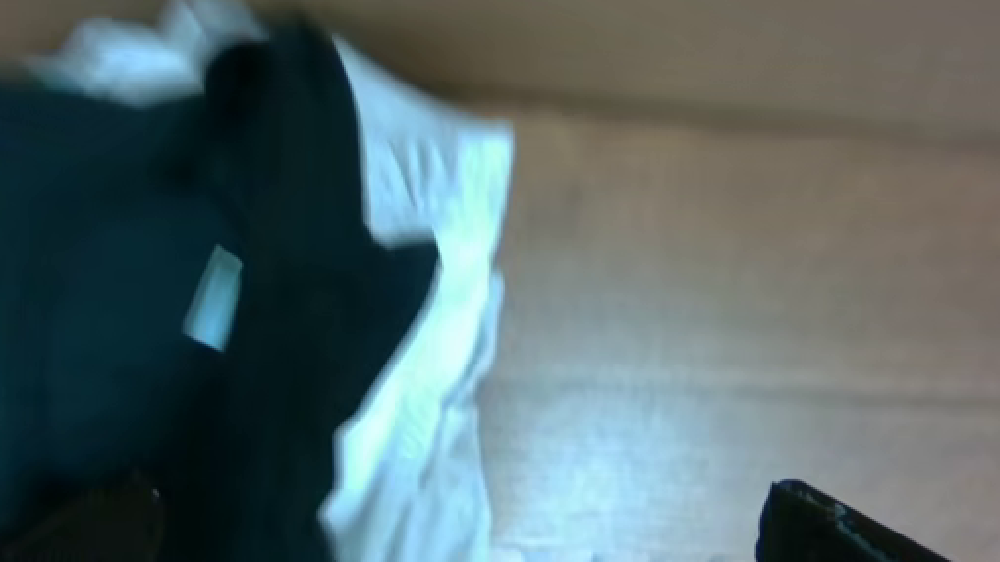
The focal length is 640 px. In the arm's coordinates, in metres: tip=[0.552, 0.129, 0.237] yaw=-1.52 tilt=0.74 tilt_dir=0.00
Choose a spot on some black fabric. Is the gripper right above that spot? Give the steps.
Black fabric: at (22, 382)
Spot straight below the gripper: (434, 480)
Offset right in the picture ~ -0.158 m
Offset up in the picture ~ 0.035 m
Picture right, in the arm's axes = (cos(yaw), sin(yaw)) = (cos(-1.52), sin(-1.52)) = (0.051, -0.999)
Picture up, in the arm's axes = (-sin(yaw), cos(yaw)) = (0.999, 0.051)
Move = offset right * picture right + offset up * picture up = -0.158 * (0.051, -0.999) + 0.035 * (0.999, 0.051) = (0.027, 0.160) m
New position = tip + move = (0.552, 0.129) + (0.027, 0.160) = (0.579, 0.289) m
Length of the move = sqrt(0.027**2 + 0.160**2) = 0.162 m
Lined up (within 0.02 m)? 0.162 >= 0.02, so no
